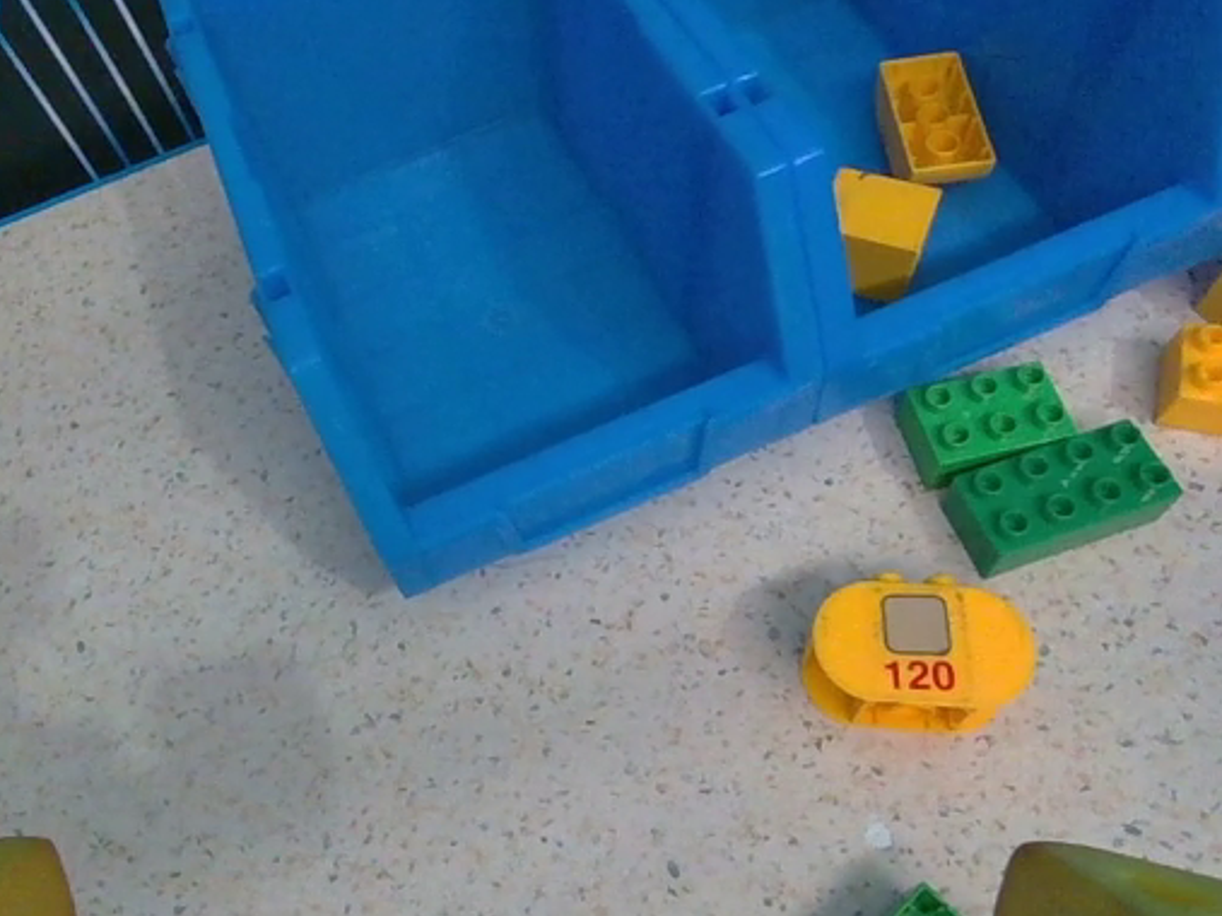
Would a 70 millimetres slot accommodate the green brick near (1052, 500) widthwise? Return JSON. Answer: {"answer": true}
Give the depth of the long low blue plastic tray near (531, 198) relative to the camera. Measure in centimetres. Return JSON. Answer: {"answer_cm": 41.7}
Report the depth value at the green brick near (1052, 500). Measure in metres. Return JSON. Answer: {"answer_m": 0.303}
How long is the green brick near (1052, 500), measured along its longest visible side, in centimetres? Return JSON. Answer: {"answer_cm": 6.6}
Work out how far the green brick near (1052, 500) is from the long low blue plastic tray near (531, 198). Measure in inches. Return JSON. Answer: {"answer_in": 9.7}
